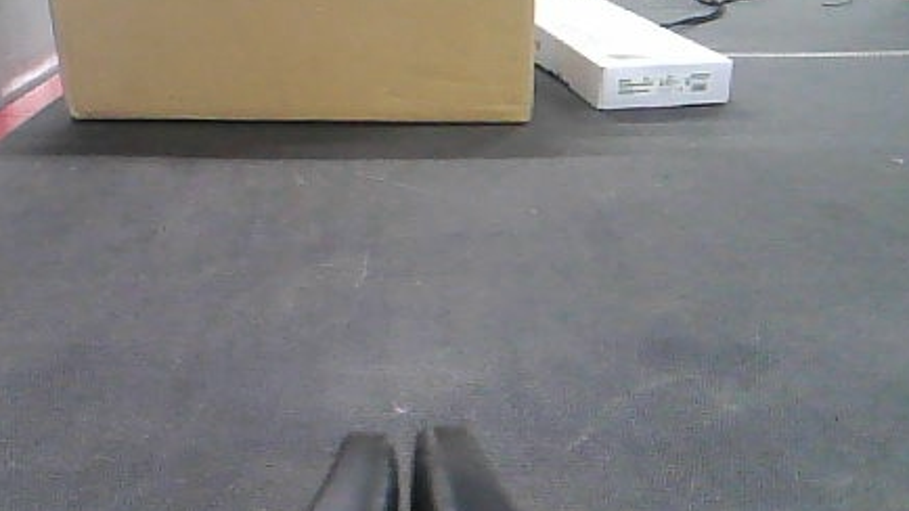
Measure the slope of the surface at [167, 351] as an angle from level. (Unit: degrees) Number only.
0
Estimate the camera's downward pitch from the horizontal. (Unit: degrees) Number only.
22
